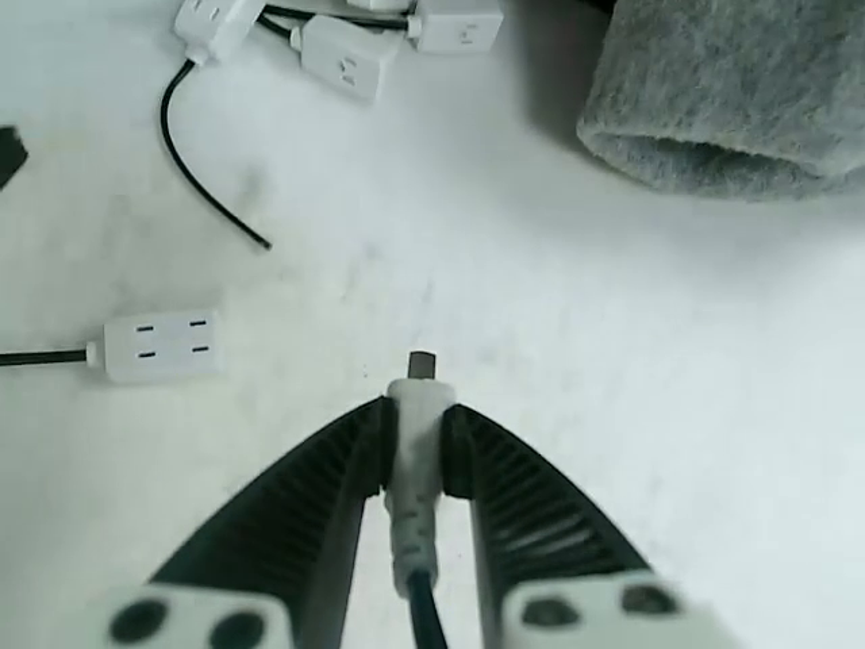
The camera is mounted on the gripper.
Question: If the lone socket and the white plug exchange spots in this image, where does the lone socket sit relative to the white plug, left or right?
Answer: right

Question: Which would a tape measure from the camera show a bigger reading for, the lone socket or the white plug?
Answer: the lone socket

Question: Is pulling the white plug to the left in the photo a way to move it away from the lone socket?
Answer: no

